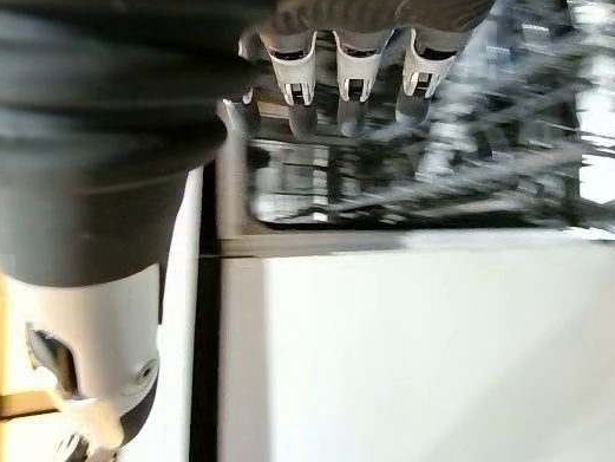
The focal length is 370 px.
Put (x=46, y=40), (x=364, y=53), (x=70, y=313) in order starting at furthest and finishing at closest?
1. (x=364, y=53)
2. (x=70, y=313)
3. (x=46, y=40)

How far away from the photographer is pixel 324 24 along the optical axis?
0.077 metres

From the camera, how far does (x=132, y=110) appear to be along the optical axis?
5.0cm

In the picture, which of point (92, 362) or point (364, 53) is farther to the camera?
point (364, 53)

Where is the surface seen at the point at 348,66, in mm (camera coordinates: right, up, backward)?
(17, 67, -154)

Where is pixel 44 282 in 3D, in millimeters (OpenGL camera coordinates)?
(-42, -8, -59)

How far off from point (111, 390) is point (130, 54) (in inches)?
2.53

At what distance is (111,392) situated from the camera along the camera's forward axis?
0.247ft

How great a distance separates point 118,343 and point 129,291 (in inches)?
0.47

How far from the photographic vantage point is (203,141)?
0.060 metres

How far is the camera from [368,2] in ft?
0.235

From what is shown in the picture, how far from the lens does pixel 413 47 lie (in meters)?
0.132

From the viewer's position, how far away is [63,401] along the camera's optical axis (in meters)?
0.072

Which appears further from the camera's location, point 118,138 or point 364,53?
point 364,53

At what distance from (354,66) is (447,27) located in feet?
0.247

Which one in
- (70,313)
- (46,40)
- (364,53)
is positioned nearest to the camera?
(46,40)

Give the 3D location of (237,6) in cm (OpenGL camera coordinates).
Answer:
(-1.0, 3.1, -5.2)

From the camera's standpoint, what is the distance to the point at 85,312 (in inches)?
2.50

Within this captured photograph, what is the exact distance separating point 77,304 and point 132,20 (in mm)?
45

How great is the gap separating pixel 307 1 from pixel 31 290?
0.069m

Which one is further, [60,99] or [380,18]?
[380,18]

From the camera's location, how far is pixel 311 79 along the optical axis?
6.40 inches
